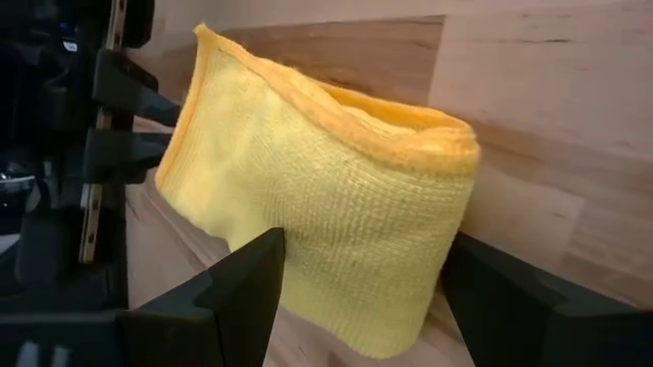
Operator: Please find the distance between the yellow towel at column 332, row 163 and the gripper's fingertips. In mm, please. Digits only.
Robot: 31
